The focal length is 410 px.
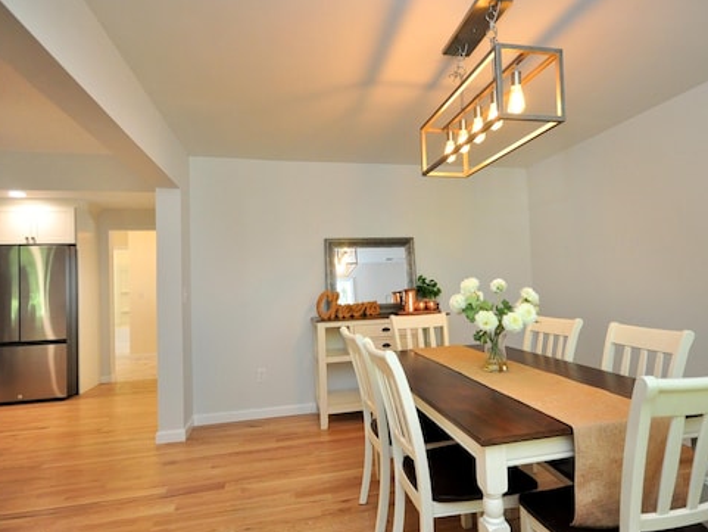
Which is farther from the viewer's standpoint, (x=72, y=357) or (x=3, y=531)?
(x=72, y=357)

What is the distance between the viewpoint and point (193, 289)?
3.63 metres

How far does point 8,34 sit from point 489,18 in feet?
5.53

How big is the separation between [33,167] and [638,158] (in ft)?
15.9

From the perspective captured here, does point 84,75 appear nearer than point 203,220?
Yes

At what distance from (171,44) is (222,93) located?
51cm

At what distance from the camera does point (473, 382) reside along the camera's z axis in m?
1.74

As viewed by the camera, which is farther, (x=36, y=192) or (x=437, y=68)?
(x=36, y=192)

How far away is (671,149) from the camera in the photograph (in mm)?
2602

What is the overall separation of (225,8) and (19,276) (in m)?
4.22

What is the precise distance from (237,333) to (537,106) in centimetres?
300

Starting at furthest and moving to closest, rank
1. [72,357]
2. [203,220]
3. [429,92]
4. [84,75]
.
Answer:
[72,357], [203,220], [429,92], [84,75]

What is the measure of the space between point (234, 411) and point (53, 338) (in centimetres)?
239

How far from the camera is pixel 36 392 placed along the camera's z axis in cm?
450

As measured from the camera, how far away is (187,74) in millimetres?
2245

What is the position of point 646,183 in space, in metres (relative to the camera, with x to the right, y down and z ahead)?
(2.11, -0.59, 2.80)

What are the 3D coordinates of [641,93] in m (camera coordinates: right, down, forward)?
(1.85, -1.11, 2.49)

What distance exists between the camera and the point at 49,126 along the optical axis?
3028mm

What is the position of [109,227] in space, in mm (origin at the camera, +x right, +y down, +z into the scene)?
(-3029, -480, 5305)

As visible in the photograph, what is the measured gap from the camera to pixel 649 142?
276cm

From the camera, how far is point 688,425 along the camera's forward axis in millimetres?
1242

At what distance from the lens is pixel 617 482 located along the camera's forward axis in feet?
3.72

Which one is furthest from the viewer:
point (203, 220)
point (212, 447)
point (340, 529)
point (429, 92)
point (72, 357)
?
point (72, 357)
